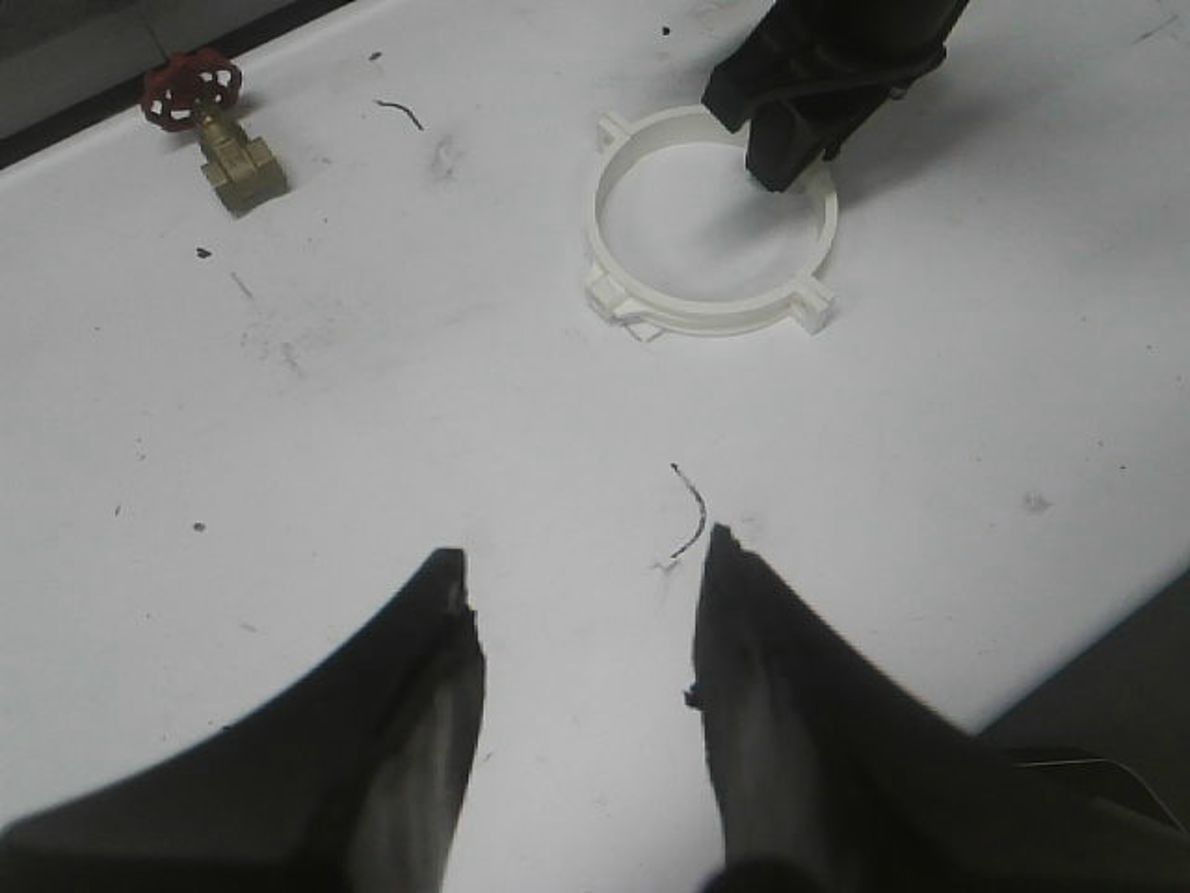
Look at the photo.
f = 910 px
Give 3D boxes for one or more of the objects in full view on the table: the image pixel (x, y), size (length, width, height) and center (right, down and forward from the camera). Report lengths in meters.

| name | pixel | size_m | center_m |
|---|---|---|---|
| brass valve | [196, 90] | [0.111, 0.048, 0.046] | [-0.198, -0.169, 0.455] |

